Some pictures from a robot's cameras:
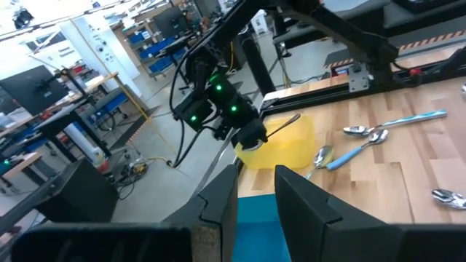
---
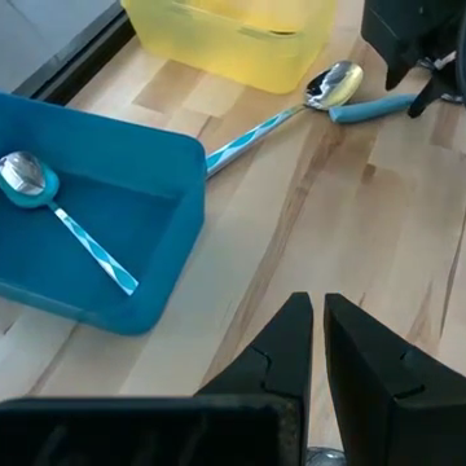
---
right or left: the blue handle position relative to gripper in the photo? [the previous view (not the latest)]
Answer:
right
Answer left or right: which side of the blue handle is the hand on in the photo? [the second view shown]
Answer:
left
